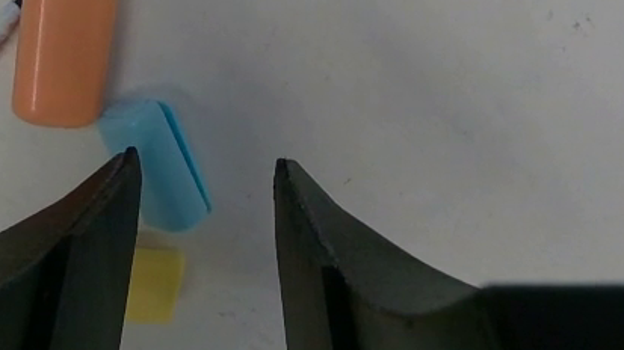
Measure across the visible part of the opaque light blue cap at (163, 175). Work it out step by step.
Actual size ≈ 4.1 cm
Opposite edges: (127, 103), (189, 228)
Size in pixels = √((189 − 127)² + (228 − 103)²) = 140 px
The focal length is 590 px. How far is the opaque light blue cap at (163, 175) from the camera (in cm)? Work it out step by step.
Depth = focal length × actual size ÷ size in pixels = 590 × 4.1 ÷ 140 = 17.3 cm
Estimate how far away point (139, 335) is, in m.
0.202
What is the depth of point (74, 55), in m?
0.155
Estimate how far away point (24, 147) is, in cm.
17.4
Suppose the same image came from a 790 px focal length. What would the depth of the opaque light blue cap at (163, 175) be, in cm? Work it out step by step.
Depth = focal length × actual size ÷ size in pixels = 790 × 4.1 ÷ 140 = 23.1 cm
